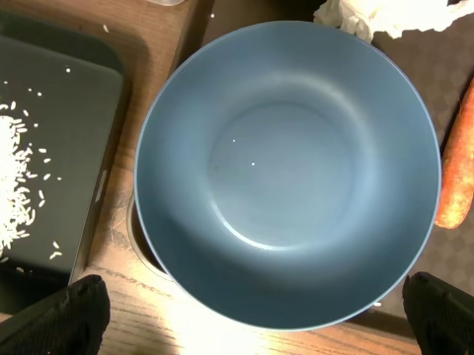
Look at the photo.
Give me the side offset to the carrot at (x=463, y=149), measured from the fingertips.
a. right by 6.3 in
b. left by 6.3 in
a. right by 6.3 in
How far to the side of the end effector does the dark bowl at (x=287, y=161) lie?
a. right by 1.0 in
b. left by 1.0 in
a. right by 1.0 in
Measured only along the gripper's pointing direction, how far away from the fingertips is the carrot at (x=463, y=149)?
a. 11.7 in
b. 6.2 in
b. 6.2 in
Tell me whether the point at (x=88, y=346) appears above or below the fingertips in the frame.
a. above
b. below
b. below
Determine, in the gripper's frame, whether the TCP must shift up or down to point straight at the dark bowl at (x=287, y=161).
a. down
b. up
a. down
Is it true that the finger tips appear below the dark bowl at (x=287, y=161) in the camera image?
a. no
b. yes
b. yes
